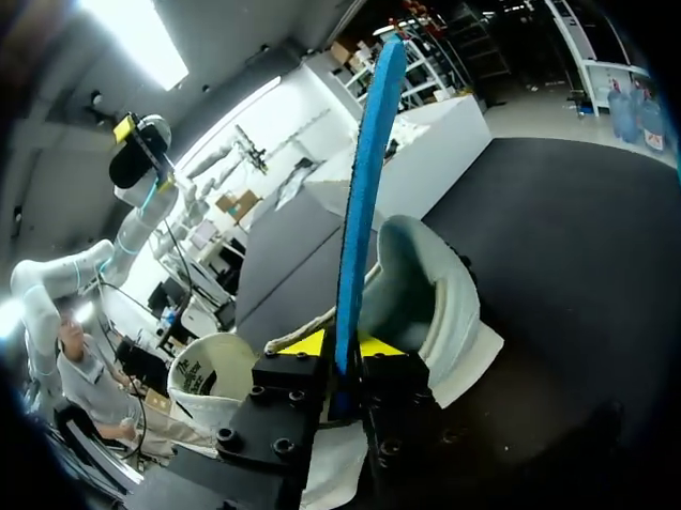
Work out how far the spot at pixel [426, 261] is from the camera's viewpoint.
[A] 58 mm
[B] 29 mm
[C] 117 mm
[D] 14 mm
C
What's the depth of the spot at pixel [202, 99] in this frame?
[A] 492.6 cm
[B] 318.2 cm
B
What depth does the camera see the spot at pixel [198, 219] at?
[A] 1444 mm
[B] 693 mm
A
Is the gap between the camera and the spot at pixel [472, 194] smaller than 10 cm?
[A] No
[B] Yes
A
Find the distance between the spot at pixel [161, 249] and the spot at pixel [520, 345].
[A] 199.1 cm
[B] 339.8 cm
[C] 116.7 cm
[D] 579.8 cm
A
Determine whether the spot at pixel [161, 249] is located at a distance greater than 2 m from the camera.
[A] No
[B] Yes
A
